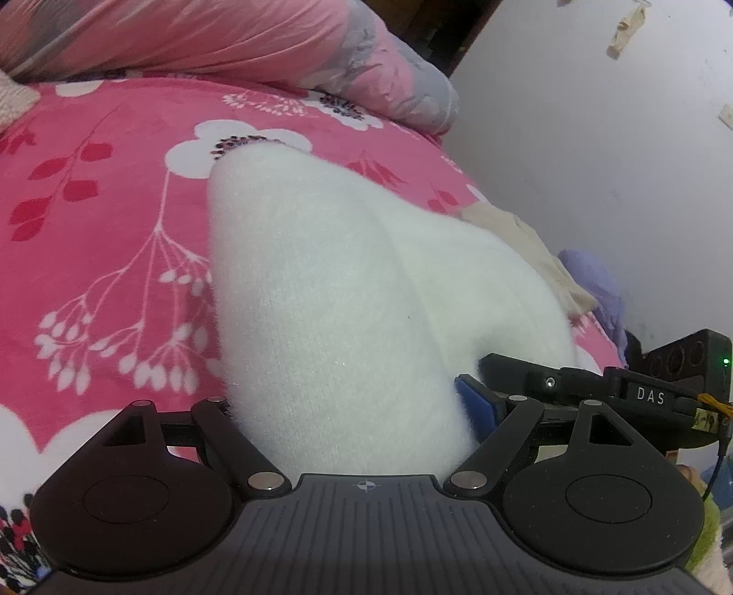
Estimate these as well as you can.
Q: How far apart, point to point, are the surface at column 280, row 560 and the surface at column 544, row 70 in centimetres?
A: about 189.6 cm
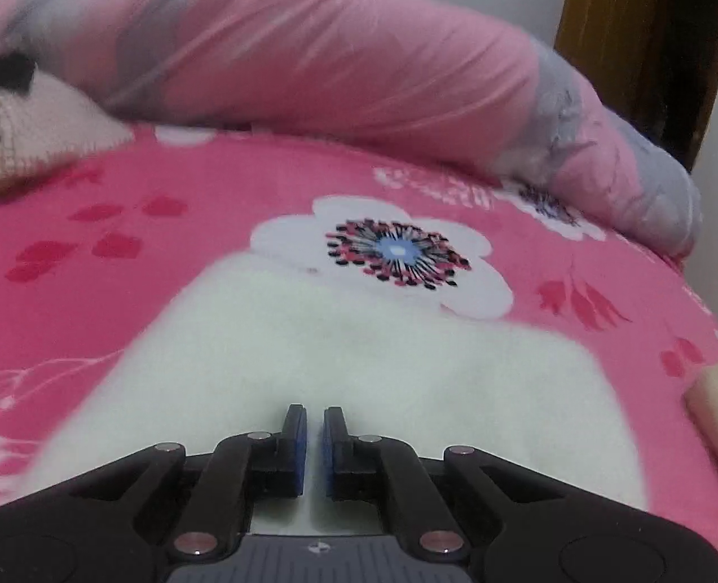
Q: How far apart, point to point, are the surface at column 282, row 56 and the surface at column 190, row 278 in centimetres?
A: about 41.0 cm
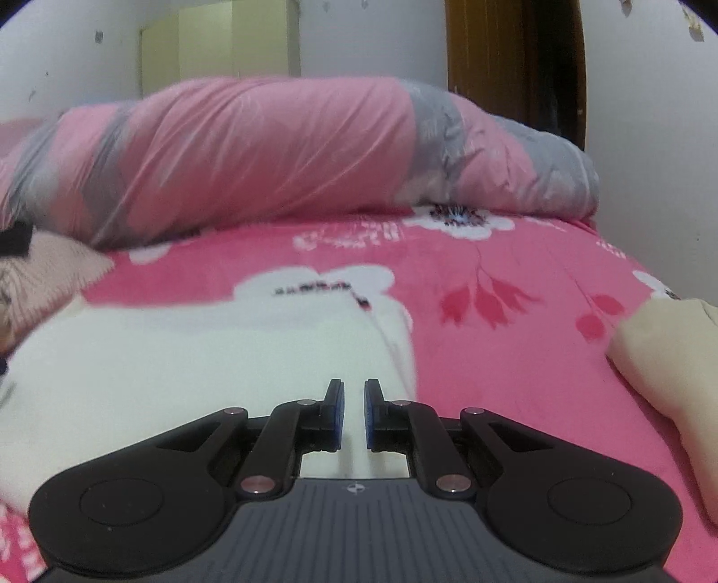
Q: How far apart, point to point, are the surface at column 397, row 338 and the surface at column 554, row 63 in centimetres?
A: about 232.3 cm
